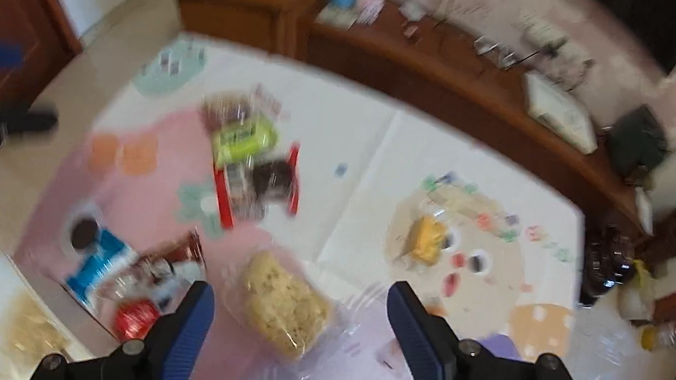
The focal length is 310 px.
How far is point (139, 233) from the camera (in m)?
0.267
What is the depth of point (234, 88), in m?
0.345
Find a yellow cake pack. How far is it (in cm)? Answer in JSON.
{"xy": [427, 236], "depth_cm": 25.5}
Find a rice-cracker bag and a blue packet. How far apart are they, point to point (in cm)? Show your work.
Rice-cracker bag: at (284, 313), depth ≈ 21.6 cm
Blue packet: at (97, 266), depth ≈ 23.2 cm
Offset in the image plane ≈ 17.7 cm
Depth offset = 23.2 - 21.6 = 1.6 cm
Distance = √(offset in the image plane² + depth offset²) = √(17.7² + 1.6²) = 17.8 cm
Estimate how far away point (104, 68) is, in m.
1.287
